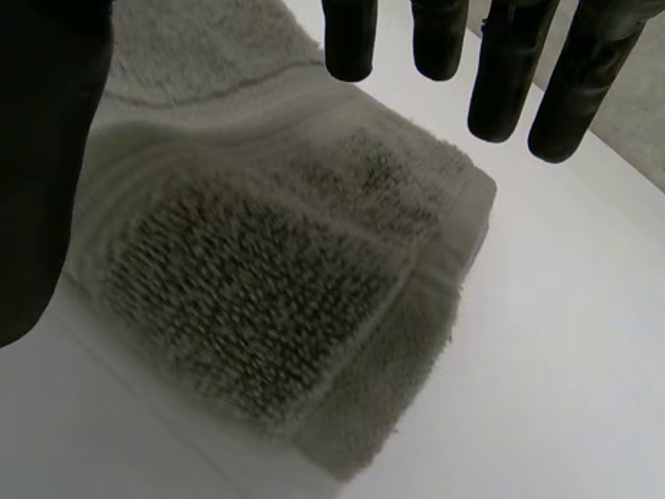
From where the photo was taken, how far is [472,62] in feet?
1.65

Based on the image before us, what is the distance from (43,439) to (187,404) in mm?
31

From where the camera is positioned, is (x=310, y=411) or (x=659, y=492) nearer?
(x=310, y=411)

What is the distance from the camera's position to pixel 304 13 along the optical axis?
1.191 feet

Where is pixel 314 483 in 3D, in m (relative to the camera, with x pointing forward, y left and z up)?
(0.135, 0.004, -0.057)

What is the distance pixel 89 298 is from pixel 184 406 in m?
0.04

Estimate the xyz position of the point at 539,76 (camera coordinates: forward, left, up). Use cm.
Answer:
(56.9, -20.4, 17.0)

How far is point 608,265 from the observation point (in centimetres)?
33.2

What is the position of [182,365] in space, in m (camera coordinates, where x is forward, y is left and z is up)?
(0.136, 0.036, -0.028)

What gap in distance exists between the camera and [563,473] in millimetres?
186

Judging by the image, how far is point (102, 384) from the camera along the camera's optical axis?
0.404ft

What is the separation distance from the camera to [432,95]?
386 mm

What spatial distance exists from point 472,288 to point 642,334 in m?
0.13

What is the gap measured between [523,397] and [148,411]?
0.14 metres

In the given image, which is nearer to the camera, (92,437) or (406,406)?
(92,437)

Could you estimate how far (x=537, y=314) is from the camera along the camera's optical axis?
0.25 meters

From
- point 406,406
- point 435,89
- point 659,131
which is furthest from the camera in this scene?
point 659,131

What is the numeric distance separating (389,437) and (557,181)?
0.948 feet

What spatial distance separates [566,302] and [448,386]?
0.11m

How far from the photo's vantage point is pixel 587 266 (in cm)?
31.4

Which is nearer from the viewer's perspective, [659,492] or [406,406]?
[406,406]

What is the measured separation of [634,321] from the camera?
0.984ft

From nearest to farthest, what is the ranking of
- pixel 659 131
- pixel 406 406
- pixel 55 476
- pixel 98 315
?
pixel 55 476 < pixel 98 315 < pixel 406 406 < pixel 659 131
